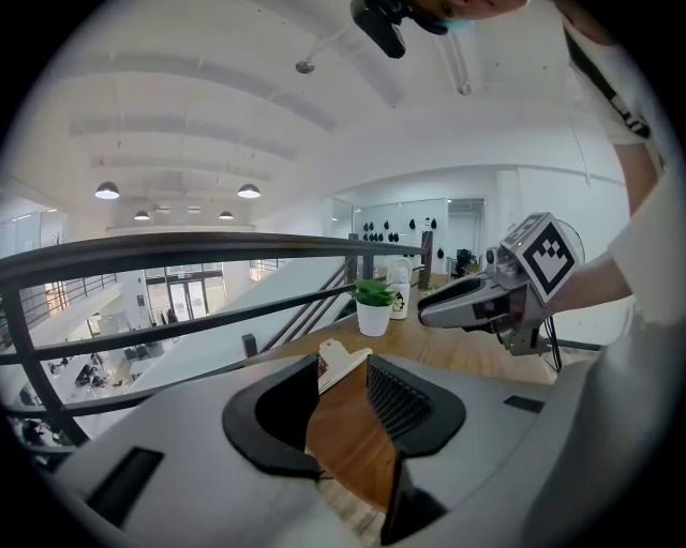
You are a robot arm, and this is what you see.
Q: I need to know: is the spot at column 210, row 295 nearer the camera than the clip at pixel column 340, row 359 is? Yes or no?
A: No.
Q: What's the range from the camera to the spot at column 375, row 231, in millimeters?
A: Around 4770 millimeters.
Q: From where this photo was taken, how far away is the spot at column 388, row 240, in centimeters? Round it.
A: Around 455 centimeters.
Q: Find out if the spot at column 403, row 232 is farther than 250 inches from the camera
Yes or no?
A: No.
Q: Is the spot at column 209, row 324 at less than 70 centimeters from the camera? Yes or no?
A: Yes.
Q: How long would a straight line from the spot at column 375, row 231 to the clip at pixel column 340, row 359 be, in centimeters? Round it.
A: Around 479 centimeters.
